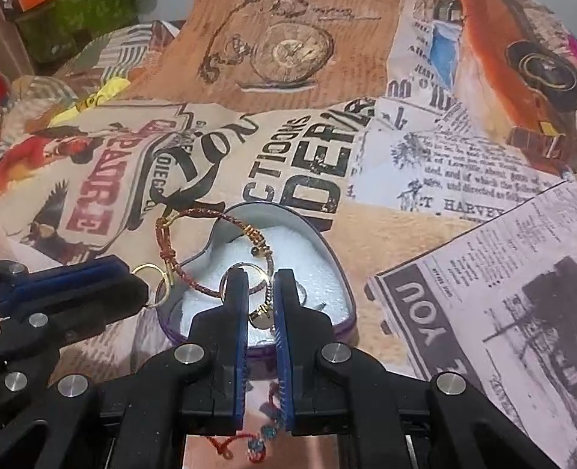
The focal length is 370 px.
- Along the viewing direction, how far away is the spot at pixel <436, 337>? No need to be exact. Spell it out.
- seven inches
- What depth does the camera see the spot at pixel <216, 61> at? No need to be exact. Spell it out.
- twenty-one inches
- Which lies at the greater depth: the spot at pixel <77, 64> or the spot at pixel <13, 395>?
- the spot at pixel <77, 64>
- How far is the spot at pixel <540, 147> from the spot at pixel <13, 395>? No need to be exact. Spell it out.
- twenty-one inches
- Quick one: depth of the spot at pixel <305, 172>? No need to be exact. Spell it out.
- eleven inches
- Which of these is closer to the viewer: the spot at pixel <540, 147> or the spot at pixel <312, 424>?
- the spot at pixel <312, 424>
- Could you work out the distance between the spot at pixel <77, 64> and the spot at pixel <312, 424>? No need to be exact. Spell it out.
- fifty inches
